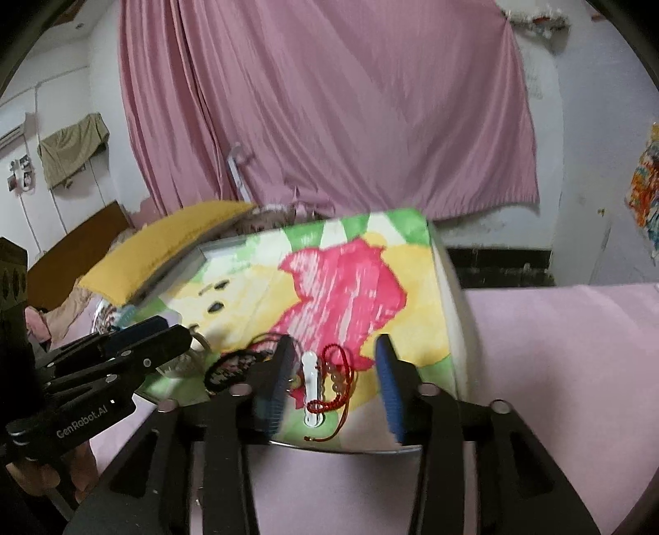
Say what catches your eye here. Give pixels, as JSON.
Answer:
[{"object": "red cord bracelet", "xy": [340, 381]}]

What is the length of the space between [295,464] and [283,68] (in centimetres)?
135.5

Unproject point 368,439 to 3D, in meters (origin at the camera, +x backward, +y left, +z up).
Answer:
(-0.128, -0.022, -0.097)

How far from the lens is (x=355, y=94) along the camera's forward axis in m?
0.893

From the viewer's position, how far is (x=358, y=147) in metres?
1.069

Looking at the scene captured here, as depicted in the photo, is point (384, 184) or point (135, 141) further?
point (135, 141)

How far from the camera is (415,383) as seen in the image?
0.274 ft

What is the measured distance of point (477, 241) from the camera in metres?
1.201

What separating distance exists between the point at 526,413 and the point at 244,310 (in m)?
0.271

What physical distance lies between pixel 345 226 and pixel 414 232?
8.2 cm

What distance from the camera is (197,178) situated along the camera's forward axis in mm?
1395

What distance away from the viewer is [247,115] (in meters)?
1.093

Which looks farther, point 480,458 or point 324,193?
point 324,193

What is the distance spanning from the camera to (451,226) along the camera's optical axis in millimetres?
1196

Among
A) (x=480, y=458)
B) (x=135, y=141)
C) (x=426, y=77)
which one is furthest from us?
(x=135, y=141)

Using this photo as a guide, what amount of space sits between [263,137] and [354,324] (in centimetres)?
129.0

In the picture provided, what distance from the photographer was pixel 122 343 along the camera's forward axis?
0.121 metres

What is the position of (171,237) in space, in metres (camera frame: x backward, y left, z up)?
(-0.609, 0.451, 0.113)
